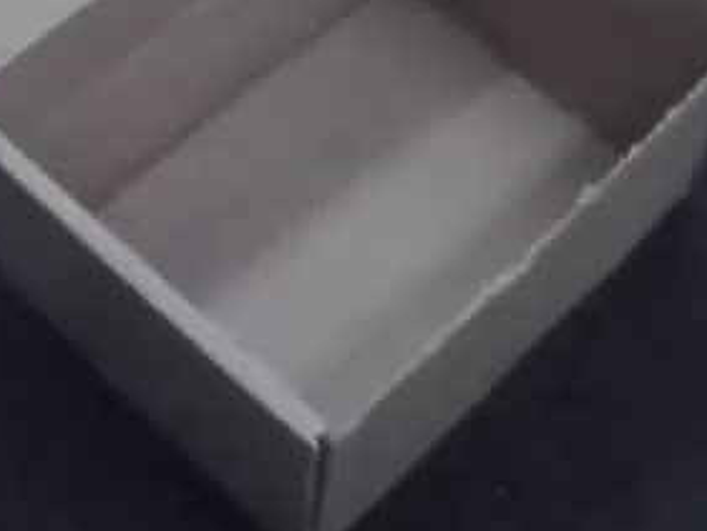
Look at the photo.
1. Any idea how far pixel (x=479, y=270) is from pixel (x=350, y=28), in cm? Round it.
Around 10 centimetres.
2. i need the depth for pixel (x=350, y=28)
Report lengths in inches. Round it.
18 inches or so.
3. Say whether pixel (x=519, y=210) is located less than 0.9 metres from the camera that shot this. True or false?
true
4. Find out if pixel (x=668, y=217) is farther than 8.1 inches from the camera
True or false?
true
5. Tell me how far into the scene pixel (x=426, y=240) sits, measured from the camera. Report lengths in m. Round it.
Depth: 0.42 metres.
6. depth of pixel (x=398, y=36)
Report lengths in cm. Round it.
The depth is 45 centimetres.
